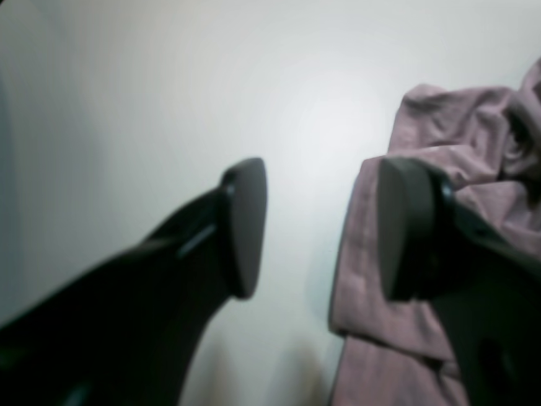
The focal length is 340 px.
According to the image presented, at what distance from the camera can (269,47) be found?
26.2 centimetres

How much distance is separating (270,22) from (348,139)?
120 mm

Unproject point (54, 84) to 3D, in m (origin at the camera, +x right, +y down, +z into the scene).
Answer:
(-0.149, -0.083, 0.262)

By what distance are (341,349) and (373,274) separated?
0.05 metres

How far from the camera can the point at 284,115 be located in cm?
24.1

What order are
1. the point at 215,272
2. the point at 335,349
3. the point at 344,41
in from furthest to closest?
the point at 344,41 > the point at 335,349 > the point at 215,272

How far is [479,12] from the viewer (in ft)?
0.86

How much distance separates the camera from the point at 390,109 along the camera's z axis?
237 millimetres

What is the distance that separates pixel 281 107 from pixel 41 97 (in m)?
0.17

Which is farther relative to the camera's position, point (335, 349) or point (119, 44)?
point (119, 44)

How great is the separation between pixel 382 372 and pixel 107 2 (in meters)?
0.33

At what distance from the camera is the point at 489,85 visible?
23.9 centimetres

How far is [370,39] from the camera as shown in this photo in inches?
10.20

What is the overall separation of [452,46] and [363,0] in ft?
0.28

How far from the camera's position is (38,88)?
0.859 feet

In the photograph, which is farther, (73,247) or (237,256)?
(73,247)

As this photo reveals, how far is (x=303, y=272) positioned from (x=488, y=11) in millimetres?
274

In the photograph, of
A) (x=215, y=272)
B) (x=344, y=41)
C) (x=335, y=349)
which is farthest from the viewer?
(x=344, y=41)

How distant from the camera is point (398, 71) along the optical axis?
24.8 centimetres

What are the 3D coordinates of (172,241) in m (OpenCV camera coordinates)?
(-0.020, 0.008, 0.077)

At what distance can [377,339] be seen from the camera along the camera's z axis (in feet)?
0.60

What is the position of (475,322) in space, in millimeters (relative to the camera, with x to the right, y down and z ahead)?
(46, 27, 69)

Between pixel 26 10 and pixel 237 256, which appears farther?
pixel 26 10
